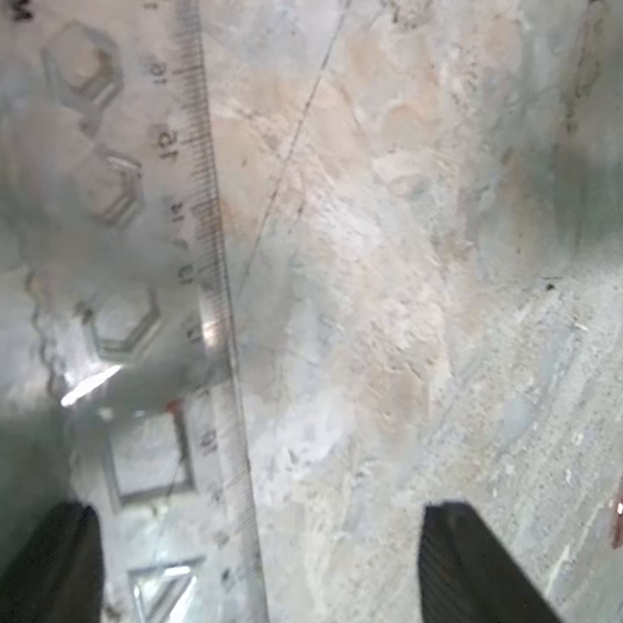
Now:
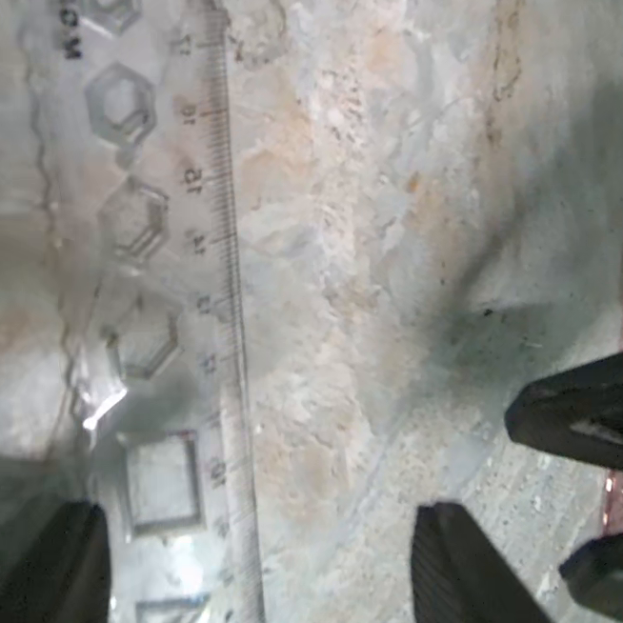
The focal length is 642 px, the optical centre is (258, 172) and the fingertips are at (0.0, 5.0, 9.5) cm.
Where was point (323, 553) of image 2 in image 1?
[403, 472]
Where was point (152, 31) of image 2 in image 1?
out of view
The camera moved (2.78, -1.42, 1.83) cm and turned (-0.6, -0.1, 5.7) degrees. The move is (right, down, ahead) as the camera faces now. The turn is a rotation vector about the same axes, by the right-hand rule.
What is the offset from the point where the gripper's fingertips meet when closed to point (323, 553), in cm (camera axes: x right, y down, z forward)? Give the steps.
Same point in image 1: (403, 472)
Lens distortion: small
With the camera's turn undone = (403, 472) rotated by (0.6, 0.1, -5.7) degrees = (432, 448)
Shift in x = 432 − 323 = 109 px
Pixels from centre = 432 − 258 = 174 px
Depth = (focal length × move right − pixels from centre × move ahead) / shift = (642 × 2.78 − 174 × 1.83) / 109 = (1784.76 − 318.42) / 109 = 1466.34 / 109 = 13.5 cm
Right of the camera ≈ 1.4 cm
Down from the camera ≈ 7.5 cm
Offset = (right, down, depth) − fingertips = (1.4, 7.5, 13.5) − (0.0, 5.0, 9.5) = (1.4, 2.5, 4.0) cm
If I closed now, would that point be between the fingertips? no
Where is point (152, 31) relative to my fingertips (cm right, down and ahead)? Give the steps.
Same point in image 1: out of view, so can't triangulate
Depth by eye ≈ 9.8 cm
Right of the camera ≈ -1.6 cm
Down from the camera ≈ -2.0 cm
Offset = (right, down, depth) − fingertips = (-1.6, -2.0, 9.8) − (0.0, 5.0, 9.5) = (-1.6, -7.0, 0.3) cm
If I closed now, would that point be between the fingertips? no
